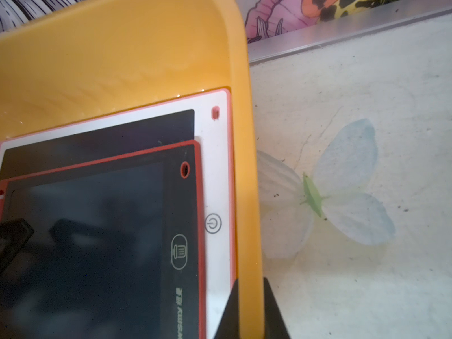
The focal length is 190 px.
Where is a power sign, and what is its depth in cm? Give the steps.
Pixel: (213, 223)
Edges: (213, 213), (213, 233)
Apparent span = 233 - 213 = 20 px
Real span: about 1.4 cm
Depth = focal length * real span / apparent span = 190 * 1.4 / 20 = 13.3 cm
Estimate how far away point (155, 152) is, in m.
0.147
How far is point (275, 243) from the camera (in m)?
0.138
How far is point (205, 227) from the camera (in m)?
0.143
